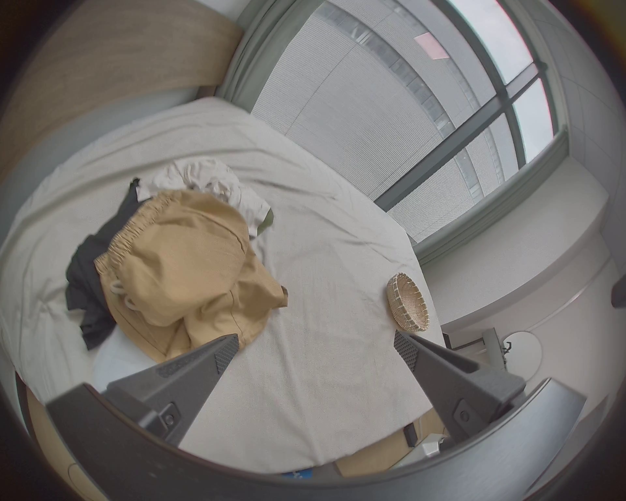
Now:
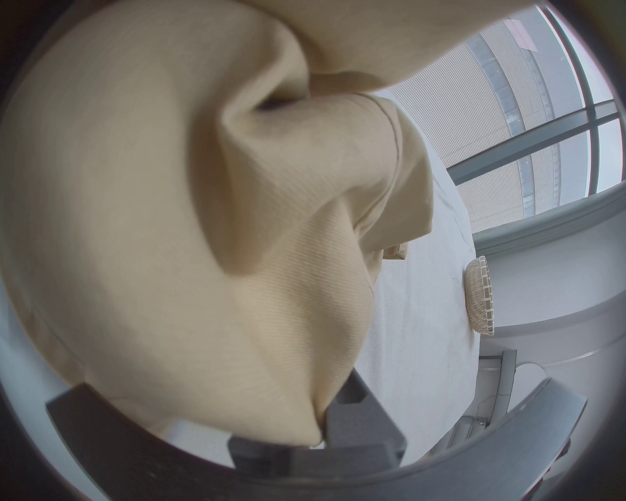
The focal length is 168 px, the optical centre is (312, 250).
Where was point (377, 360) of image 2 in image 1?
[285, 356]
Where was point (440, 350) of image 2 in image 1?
[355, 351]
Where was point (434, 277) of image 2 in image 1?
[335, 305]
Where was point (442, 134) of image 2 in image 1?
[364, 174]
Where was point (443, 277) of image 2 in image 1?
[348, 302]
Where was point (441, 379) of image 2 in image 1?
[366, 371]
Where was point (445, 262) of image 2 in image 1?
[351, 291]
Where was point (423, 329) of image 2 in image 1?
[326, 339]
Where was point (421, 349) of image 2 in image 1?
[327, 351]
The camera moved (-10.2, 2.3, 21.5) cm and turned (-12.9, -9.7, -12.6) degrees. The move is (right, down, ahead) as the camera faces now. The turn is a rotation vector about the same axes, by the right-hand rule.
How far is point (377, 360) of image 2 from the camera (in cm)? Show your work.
In image 1: (285, 356)
Lens distortion: too large to triangulate
Depth ≈ 14.2 cm
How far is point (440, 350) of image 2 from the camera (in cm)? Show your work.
In image 1: (355, 351)
Lens distortion: too large to triangulate
Depth ≈ 23.9 cm
